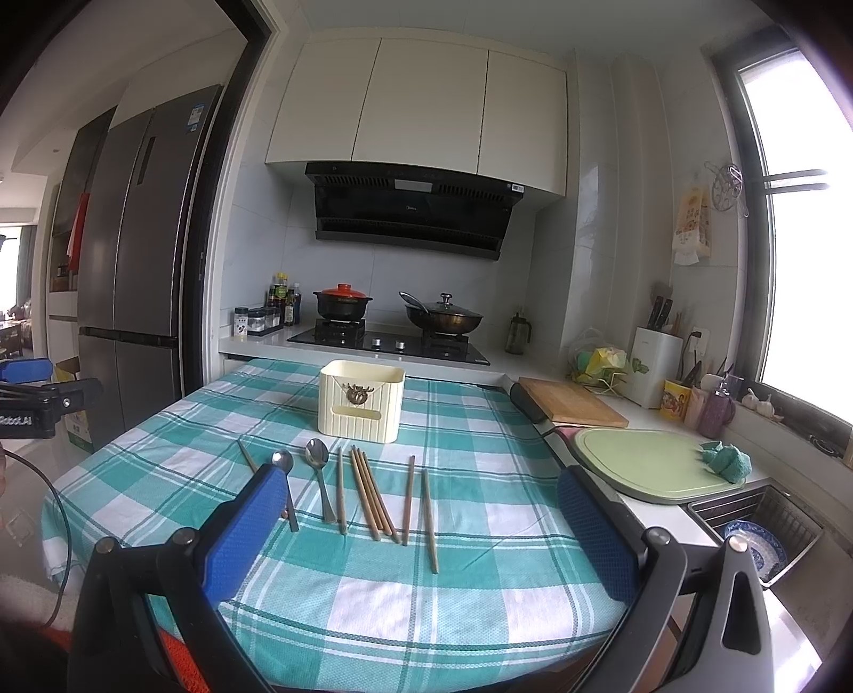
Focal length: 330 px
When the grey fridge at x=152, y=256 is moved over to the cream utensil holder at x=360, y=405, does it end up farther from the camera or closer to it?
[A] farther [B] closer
B
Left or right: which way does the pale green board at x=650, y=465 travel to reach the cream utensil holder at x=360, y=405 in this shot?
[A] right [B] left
B
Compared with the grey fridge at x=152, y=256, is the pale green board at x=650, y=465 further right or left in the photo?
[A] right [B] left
A
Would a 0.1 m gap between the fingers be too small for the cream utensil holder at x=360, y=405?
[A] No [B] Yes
B
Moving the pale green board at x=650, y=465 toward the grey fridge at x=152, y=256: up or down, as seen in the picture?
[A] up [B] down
A
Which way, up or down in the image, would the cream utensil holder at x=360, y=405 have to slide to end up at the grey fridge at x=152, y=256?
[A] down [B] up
B
